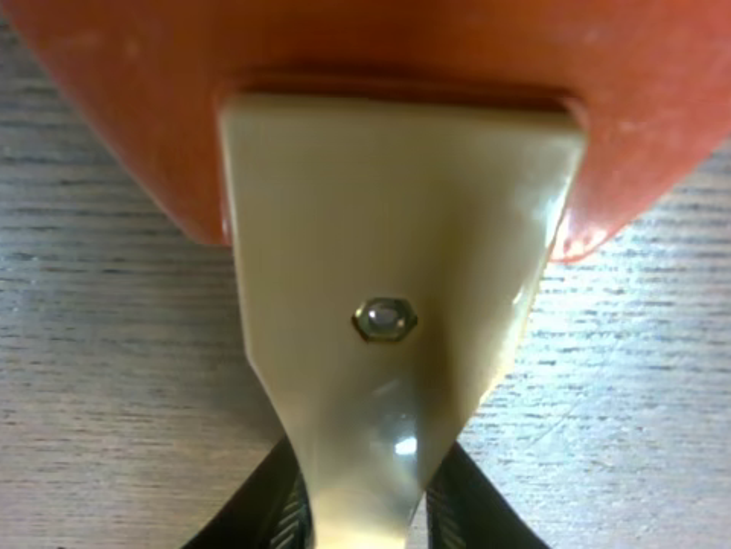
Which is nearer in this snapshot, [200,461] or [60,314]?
[60,314]

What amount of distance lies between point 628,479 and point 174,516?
10.3 centimetres

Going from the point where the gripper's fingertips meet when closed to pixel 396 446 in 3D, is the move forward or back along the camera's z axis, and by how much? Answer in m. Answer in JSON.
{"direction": "back", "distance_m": 0.024}

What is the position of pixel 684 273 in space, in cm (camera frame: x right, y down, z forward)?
(4.9, 0.0, 7.5)

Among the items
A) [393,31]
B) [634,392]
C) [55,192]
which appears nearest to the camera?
[393,31]

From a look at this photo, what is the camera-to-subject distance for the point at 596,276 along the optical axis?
7.5 centimetres

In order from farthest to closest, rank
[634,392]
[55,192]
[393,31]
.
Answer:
[634,392] > [55,192] > [393,31]

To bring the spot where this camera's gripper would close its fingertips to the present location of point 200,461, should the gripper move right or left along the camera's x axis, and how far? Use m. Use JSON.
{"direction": "left", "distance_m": 0.034}

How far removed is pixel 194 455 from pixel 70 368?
1.20 inches

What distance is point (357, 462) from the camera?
0.241 feet

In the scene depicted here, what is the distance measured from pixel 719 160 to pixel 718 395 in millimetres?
49

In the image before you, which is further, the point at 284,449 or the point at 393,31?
the point at 284,449

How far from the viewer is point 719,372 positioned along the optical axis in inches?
3.44

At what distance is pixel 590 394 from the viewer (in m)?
0.090

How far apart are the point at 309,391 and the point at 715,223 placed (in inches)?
2.43

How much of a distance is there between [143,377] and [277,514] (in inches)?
1.52

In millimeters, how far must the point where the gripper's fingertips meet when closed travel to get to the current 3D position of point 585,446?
45

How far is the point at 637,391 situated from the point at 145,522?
0.113 metres

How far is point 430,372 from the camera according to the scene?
0.207 feet

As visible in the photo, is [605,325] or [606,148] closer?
[606,148]

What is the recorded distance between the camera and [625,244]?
2.84 inches

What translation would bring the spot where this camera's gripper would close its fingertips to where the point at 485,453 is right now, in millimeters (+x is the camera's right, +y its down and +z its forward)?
(25, 2, 6)

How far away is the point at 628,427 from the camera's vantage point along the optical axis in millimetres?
96

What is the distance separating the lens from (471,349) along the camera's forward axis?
0.200 feet

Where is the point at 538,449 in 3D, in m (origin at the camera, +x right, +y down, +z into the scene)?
(0.035, 0.035, 0.100)

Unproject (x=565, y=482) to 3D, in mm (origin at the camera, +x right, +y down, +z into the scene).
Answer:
(44, 45, 107)

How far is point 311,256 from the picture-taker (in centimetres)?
5.4
